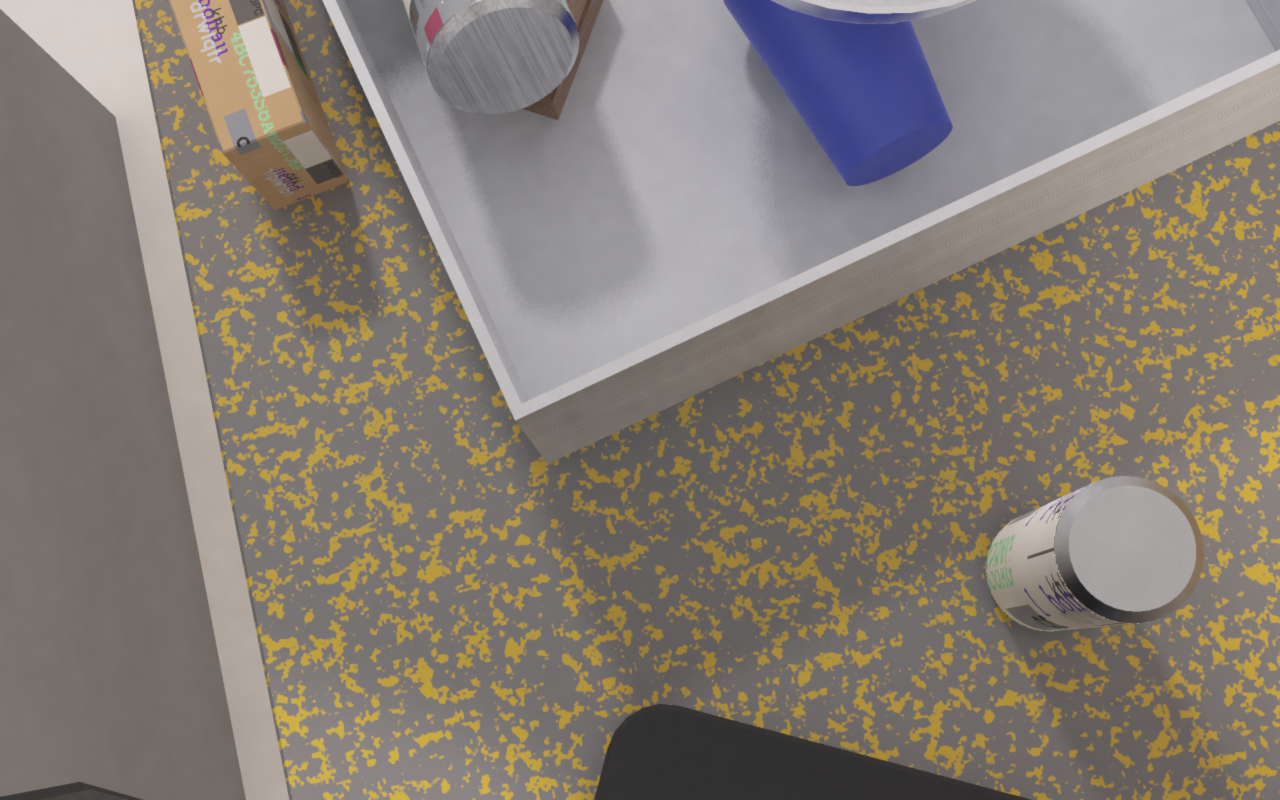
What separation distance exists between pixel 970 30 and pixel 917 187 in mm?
83

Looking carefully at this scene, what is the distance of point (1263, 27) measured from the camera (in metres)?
0.680

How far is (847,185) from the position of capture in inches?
26.59

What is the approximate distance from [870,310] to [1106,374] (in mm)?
112

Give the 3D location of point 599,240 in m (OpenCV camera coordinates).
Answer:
(-0.019, -0.075, 0.675)

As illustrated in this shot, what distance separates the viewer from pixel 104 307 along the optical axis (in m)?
1.238

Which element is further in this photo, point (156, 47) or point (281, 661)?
point (156, 47)

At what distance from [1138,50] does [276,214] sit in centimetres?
42.0

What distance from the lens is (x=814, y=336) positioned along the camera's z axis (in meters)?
0.660

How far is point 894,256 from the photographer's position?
57.2cm

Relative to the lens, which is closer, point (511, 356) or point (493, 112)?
point (493, 112)

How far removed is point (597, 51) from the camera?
2.273 ft

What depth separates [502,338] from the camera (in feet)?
2.194

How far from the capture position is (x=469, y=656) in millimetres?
646

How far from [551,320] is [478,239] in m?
0.053

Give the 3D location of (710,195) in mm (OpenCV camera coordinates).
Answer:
(33, -97, 677)

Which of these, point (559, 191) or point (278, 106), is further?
point (559, 191)

